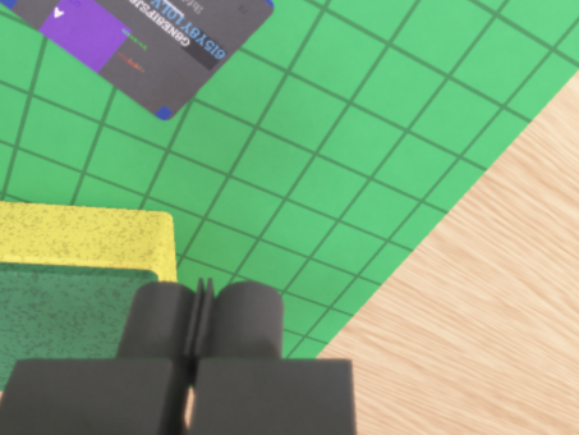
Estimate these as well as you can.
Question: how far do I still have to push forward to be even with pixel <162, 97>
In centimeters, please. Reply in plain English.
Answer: The approach-axis offset between the TCP and pixel <162, 97> is 9.3 cm.

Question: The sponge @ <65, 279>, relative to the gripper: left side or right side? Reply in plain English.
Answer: Horizontally, the sponge @ <65, 279> is offset from the gripper to the left.

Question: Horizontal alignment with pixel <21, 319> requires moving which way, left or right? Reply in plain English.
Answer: The side of the gripper that pixel <21, 319> is on is the left.

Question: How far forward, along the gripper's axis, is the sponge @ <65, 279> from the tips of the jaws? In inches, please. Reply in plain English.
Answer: The along-axis distance from the fingertips to the sponge @ <65, 279> works out to 2.2 in.

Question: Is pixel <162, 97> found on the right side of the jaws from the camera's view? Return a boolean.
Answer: False

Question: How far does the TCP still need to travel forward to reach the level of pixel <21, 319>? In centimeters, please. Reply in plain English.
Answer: Looking down the gripper's axis, the fingertips are behind pixel <21, 319> by 5.6 cm.

